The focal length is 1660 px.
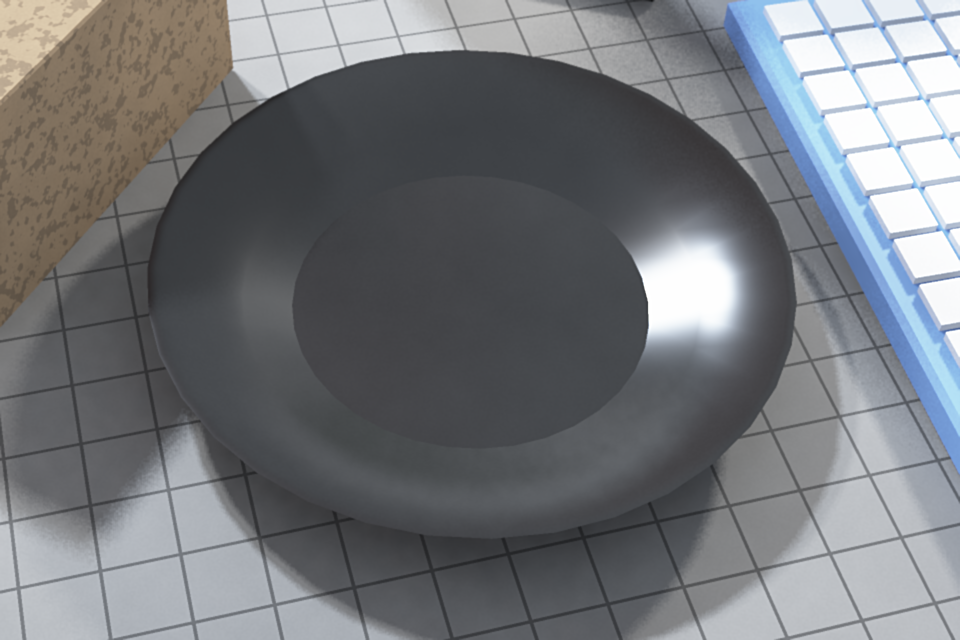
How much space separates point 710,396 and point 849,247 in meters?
0.085

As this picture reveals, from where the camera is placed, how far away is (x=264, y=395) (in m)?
0.469

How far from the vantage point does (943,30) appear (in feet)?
1.893

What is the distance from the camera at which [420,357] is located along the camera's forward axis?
0.491 meters

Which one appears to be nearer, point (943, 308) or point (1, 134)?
point (1, 134)

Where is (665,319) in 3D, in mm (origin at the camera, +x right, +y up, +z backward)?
(56, 0, -502)

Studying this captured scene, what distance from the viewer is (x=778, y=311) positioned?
0.486 meters

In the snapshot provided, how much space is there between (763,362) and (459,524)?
0.104 m

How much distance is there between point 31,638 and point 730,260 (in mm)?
230

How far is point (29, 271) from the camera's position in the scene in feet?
1.639

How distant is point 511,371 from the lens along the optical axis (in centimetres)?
48.9

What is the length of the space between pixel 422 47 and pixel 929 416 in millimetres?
221

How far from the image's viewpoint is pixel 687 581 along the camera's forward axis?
0.450 m

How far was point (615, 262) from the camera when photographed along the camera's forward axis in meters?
0.519

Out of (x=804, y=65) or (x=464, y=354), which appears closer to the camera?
(x=464, y=354)

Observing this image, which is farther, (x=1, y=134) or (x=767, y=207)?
(x=767, y=207)

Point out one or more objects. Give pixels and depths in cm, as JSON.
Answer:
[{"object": "plate", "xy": [471, 294], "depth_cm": 50.8}]

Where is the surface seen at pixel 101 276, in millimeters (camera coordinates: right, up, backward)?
(-117, 13, -512)
